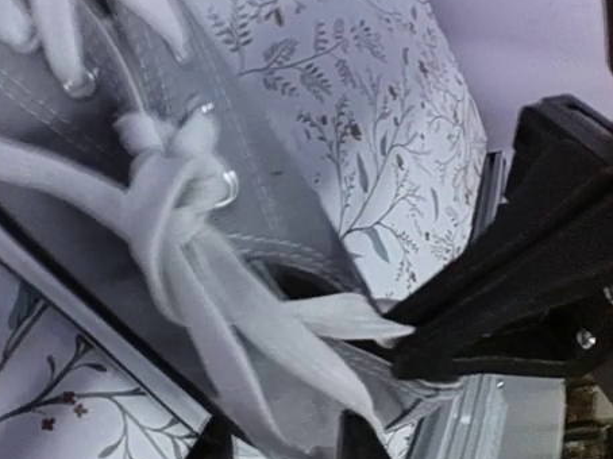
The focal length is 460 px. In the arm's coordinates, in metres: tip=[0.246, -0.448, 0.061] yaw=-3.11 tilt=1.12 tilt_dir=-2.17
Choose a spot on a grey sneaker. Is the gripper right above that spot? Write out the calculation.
Grey sneaker: at (96, 146)
Where the gripper would land: (148, 413)
Error right in the image: about -0.043 m
Error up in the image: about 0.060 m
Image right, in the arm's axes = (cos(yaw), sin(yaw)) = (cos(-3.11), sin(-3.11)) = (-1.000, -0.032)
Image up, in the arm's axes = (-sin(yaw), cos(yaw)) = (0.032, -1.000)
Move = error right * image right + error up * image up = -0.043 * (-1.000, -0.032) + 0.060 * (0.032, -1.000) = (0.045, -0.059) m
Target = tip + move = (0.246, -0.448) + (0.045, -0.059) = (0.291, -0.507) m
Length of the move = sqrt(0.045^2 + (-0.059)^2) = 0.074 m
Lined up (within 0.02 m)? 0.074 >= 0.02, so no
